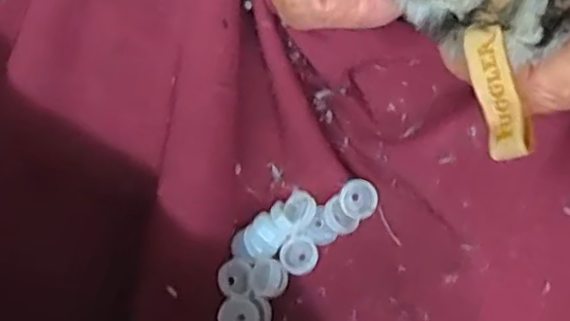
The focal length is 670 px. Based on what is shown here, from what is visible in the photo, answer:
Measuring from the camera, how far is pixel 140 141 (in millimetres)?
290

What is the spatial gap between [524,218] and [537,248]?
1.2cm

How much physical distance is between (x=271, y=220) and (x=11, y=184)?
107mm

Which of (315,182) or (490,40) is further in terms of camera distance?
(315,182)

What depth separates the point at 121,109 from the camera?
11.40 inches

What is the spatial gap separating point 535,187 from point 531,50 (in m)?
0.087

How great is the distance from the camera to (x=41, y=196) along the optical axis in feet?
0.932

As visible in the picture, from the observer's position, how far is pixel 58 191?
28.6 cm

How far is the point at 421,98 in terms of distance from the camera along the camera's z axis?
27.0 cm

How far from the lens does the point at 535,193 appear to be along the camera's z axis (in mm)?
239

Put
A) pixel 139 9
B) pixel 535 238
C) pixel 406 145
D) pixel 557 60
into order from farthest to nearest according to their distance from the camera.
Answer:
1. pixel 139 9
2. pixel 406 145
3. pixel 535 238
4. pixel 557 60

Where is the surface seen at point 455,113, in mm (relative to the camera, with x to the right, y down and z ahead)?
(68, -18, 258)

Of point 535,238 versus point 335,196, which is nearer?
point 535,238

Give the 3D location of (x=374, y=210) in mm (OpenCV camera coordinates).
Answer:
(40, 22, 296)

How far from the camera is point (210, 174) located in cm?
28.1

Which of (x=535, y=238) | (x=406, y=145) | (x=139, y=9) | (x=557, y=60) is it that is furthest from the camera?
(x=139, y=9)

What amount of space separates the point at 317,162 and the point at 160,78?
0.076 m

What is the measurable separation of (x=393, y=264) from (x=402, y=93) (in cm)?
7.0

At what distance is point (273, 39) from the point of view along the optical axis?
0.281m

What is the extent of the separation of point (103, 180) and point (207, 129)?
1.98 inches

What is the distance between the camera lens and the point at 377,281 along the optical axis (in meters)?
0.270

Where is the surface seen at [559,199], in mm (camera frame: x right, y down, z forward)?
(100, 14, 235)
